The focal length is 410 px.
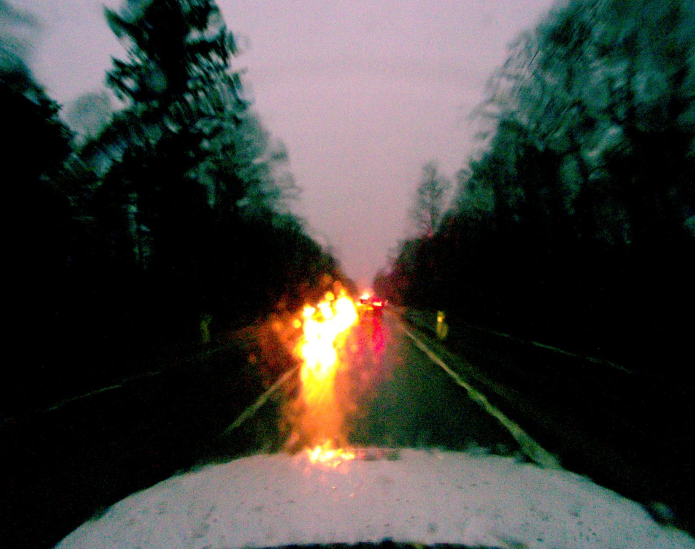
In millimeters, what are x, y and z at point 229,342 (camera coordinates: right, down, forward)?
(-4645, 2646, 16173)

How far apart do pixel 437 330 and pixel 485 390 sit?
8724mm

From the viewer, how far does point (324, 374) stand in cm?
782

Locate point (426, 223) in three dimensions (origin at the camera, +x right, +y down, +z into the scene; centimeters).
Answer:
(1057, -662, 5453)

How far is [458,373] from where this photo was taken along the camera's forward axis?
783 centimetres

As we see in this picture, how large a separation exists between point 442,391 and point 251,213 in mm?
28873

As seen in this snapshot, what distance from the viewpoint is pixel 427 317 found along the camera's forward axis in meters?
15.3

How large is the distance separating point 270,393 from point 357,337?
1860 centimetres

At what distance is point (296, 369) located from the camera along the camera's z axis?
8450 mm

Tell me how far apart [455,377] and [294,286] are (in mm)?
55296

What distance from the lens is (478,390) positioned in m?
6.48

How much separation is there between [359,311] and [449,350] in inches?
547

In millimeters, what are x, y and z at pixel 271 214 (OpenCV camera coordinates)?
(-6133, -4746, 33693)

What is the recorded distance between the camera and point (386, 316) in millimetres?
24947

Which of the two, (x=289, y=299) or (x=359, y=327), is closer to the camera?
(x=359, y=327)

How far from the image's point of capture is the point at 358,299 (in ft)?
82.7

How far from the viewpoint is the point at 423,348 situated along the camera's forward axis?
1214 cm

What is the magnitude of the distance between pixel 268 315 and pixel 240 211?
12137mm

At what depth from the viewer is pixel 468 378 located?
24.1 ft
